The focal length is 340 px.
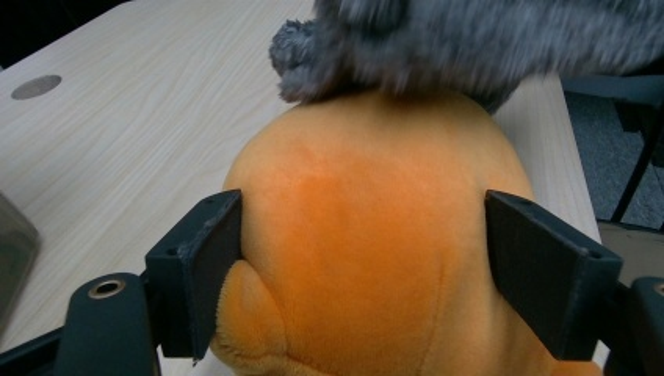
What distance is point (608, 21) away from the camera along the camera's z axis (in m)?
0.103

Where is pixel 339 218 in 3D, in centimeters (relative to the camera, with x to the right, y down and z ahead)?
(0.2, 0.8, 8.5)

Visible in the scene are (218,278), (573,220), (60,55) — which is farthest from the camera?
(60,55)

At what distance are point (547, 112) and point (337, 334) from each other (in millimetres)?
259

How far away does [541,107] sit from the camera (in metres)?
0.263

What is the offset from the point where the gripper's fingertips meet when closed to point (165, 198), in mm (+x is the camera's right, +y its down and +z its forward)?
(-125, -1, 122)

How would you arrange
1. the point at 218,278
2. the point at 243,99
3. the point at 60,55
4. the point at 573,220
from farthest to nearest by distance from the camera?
the point at 60,55 > the point at 243,99 > the point at 573,220 > the point at 218,278

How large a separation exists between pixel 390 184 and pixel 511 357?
2.15 inches

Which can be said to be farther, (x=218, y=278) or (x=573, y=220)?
(x=573, y=220)

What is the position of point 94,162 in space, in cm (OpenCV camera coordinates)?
(-19.0, -2.1, 27.1)

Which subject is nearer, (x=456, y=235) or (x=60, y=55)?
(x=456, y=235)

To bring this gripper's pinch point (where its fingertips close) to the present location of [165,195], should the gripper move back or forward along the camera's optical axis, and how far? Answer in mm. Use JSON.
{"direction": "forward", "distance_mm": 124}

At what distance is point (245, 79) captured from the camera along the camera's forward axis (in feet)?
1.096

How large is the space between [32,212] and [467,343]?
0.292 m

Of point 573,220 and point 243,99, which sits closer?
point 573,220

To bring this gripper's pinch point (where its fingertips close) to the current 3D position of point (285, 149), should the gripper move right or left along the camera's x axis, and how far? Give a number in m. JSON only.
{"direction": "left", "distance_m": 0.022}

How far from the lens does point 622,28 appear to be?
0.103m

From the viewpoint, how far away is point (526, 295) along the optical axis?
0.078 m

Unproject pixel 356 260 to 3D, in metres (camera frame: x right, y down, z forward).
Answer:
(0.006, 0.018, 0.082)

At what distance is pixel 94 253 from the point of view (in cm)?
21.0

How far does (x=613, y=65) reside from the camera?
0.105 m

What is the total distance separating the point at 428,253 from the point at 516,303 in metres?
0.024

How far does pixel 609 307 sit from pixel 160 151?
0.286 metres

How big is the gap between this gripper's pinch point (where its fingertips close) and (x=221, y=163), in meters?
0.170

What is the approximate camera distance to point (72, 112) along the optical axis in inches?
12.83

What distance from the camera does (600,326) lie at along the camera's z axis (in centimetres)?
6.7

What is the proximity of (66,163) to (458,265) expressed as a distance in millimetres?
312
